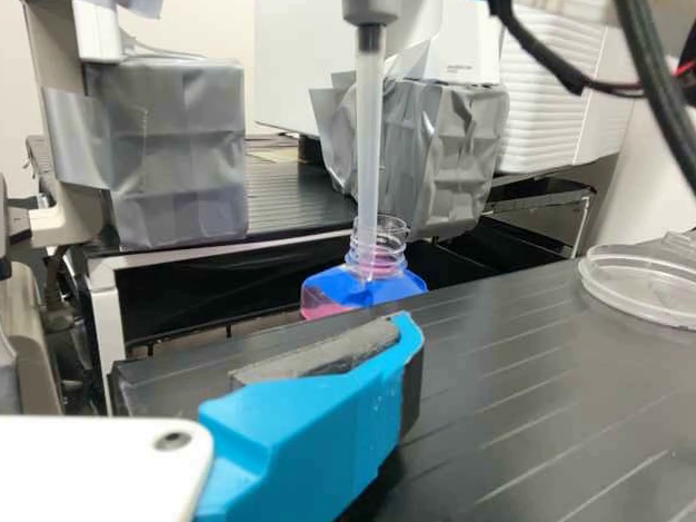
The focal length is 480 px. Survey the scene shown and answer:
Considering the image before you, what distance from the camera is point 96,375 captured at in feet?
1.18

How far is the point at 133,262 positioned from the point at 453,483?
25.1 centimetres

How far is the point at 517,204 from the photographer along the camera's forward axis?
563mm

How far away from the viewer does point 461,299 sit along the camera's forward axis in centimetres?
28.5

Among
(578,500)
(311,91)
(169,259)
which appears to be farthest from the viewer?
(311,91)

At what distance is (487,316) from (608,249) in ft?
0.46

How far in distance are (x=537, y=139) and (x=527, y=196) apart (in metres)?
0.13

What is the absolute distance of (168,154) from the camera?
0.31 metres

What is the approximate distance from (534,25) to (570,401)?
33.3 centimetres

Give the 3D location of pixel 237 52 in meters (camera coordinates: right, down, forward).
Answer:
(-0.245, -0.462, 1.087)

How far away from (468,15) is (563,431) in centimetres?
32.6

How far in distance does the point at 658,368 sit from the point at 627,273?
127 mm

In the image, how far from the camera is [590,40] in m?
0.46

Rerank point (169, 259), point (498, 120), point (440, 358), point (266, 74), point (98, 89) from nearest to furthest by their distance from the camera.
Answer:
point (440, 358) → point (98, 89) → point (169, 259) → point (498, 120) → point (266, 74)

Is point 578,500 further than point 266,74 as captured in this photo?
No

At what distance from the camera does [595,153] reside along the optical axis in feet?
1.88

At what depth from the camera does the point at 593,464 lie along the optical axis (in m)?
0.17

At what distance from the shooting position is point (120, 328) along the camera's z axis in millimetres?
334

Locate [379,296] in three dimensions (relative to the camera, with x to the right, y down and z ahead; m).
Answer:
(0.019, 0.021, 0.285)

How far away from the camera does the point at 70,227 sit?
1.032 ft

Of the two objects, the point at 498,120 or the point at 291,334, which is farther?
the point at 498,120

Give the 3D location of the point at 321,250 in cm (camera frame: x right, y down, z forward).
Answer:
(-2.3, -0.9, 43.2)

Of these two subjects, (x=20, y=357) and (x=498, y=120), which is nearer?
(x=20, y=357)
